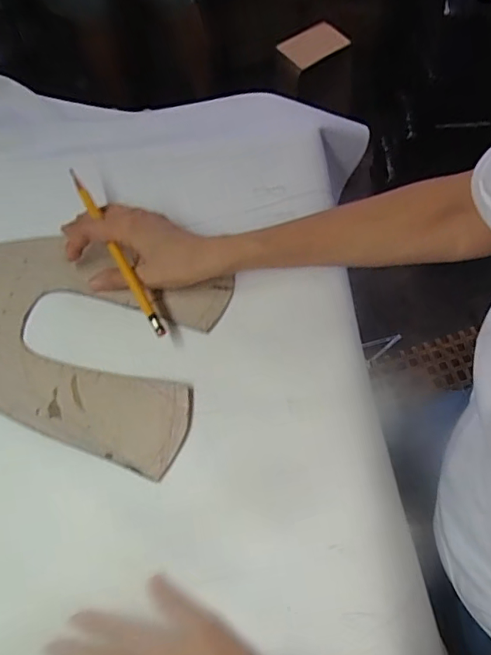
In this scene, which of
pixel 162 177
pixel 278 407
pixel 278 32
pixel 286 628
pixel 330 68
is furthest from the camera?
pixel 278 32

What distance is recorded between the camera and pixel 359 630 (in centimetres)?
31.4

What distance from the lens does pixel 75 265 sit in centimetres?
47.3

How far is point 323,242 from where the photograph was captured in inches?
16.59

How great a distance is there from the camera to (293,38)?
4.422 feet

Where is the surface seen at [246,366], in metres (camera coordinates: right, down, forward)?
(0.001, 0.039, 0.420)

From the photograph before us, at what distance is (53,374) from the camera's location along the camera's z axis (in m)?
0.43

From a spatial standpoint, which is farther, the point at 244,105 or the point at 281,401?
the point at 244,105

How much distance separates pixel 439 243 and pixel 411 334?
0.89m

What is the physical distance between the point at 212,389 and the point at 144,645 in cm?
21.2

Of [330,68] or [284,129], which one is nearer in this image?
[284,129]

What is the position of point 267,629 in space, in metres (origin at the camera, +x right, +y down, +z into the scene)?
(0.016, 0.233, 0.317)

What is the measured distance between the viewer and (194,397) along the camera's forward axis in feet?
1.36

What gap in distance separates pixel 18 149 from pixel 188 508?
0.42 metres

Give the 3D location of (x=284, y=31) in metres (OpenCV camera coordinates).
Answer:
(0.139, -0.954, 1.806)

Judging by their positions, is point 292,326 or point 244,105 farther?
point 244,105

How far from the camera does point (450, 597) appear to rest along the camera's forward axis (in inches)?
16.43

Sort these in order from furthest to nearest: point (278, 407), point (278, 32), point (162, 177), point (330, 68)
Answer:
1. point (278, 32)
2. point (330, 68)
3. point (162, 177)
4. point (278, 407)

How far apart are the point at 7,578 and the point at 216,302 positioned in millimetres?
317

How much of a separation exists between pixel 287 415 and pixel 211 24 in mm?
1594

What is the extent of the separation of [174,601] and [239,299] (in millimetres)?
268

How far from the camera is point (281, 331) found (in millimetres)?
428

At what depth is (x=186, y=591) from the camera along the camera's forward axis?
33.4 centimetres
